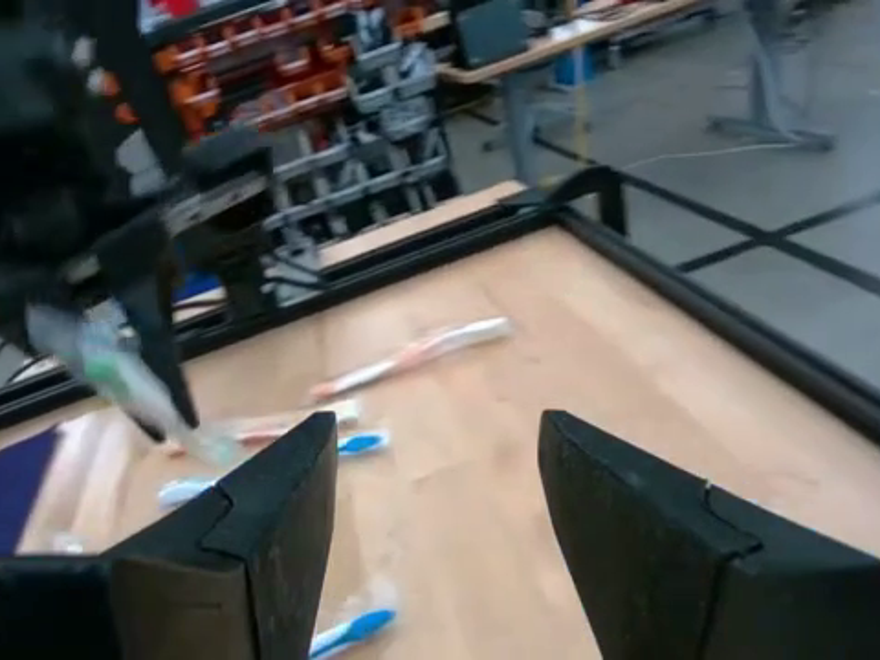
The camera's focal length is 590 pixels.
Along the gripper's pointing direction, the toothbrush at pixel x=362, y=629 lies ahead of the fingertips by 15.3 cm.
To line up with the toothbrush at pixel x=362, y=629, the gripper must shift left.
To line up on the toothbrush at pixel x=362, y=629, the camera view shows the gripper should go down.
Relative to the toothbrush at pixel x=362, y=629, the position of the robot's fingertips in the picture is higher.
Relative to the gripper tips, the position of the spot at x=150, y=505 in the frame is lower.
